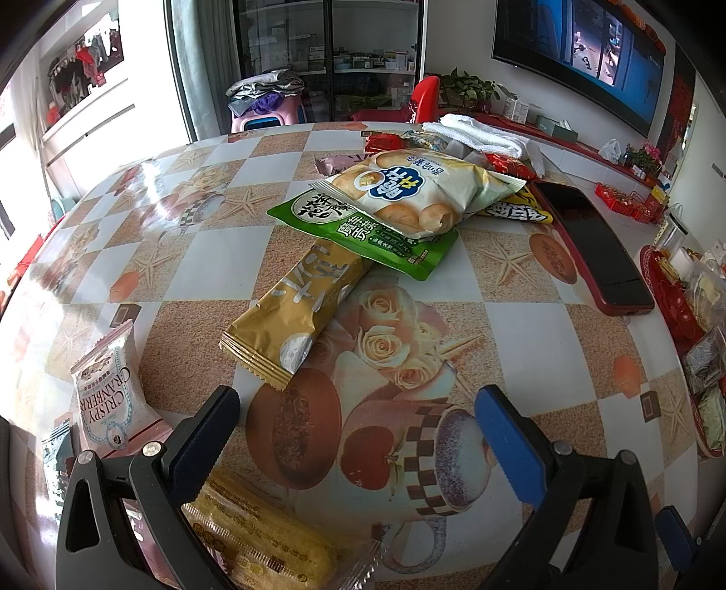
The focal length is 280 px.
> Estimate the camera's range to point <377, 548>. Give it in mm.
77 mm
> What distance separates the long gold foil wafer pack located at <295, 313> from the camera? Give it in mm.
127 mm
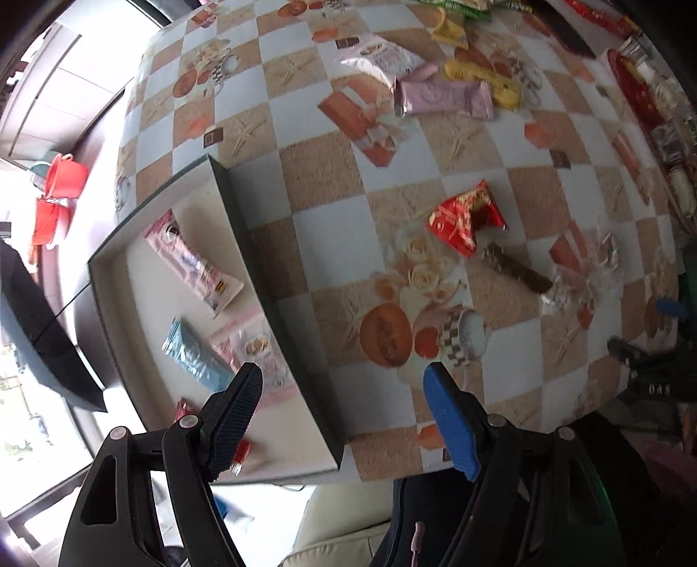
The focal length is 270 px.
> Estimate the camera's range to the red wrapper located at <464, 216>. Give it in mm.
168 mm
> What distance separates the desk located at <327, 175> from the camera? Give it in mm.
203 mm
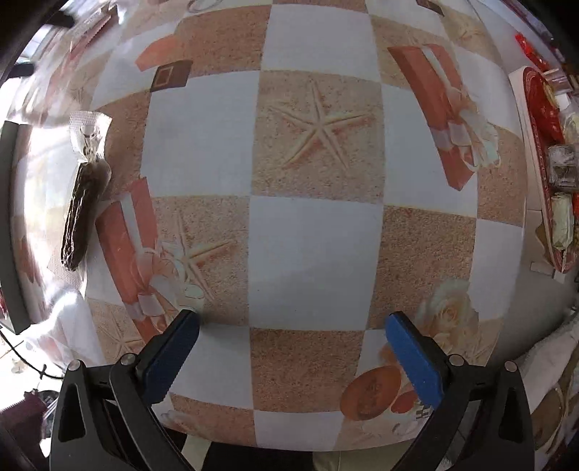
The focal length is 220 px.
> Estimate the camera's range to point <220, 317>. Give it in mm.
122 mm
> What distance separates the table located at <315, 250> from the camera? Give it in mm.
115 mm
